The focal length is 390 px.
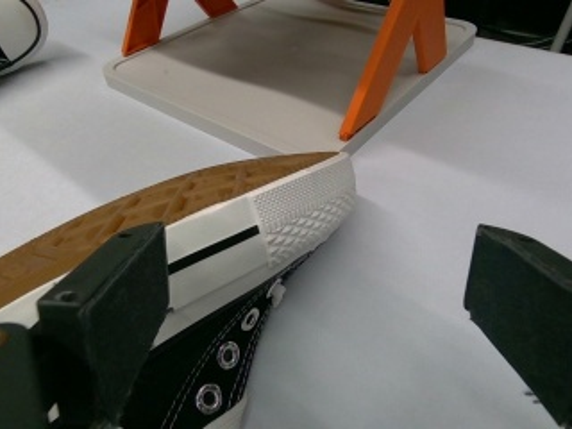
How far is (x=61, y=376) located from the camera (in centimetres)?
6.0

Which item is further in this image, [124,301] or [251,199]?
[251,199]

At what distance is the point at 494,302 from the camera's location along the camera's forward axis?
89 mm

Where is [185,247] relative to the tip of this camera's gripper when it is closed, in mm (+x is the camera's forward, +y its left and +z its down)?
(1, 36, 3)

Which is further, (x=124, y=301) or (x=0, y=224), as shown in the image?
(x=0, y=224)

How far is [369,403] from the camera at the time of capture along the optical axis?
0.145m

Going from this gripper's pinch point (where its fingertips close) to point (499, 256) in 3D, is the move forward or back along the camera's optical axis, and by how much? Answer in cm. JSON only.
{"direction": "back", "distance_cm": 2.6}

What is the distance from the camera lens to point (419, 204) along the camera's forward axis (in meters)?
0.214

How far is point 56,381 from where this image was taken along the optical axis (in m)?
0.060

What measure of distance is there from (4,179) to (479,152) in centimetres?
30.4

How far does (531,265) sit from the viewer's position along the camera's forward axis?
3.02 inches

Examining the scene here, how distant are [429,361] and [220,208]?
0.340 ft

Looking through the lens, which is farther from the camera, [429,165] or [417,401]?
[429,165]

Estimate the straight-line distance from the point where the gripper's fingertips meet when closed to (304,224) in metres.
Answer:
0.026

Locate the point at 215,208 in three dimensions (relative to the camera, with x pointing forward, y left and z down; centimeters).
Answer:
(11.9, 2.2, -0.2)

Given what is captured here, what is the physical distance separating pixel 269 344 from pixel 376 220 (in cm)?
8.7

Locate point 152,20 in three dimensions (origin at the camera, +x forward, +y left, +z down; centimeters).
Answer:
(34.6, 12.0, -17.5)

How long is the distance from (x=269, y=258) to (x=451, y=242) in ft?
0.360

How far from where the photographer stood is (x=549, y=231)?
0.195 m

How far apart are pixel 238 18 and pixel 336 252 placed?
0.999 ft

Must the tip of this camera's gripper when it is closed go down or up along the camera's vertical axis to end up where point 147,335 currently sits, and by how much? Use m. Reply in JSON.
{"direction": "down", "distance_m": 0.018}

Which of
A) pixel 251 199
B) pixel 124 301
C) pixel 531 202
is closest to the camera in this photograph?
pixel 124 301

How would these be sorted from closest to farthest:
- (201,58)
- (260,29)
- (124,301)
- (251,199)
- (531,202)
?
(124,301) < (251,199) < (531,202) < (201,58) < (260,29)

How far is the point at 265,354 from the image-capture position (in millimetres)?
160

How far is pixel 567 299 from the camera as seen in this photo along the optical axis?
0.068 metres

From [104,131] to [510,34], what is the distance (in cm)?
207.8

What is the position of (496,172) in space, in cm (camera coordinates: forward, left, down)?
(22.8, -12.2, -2.5)
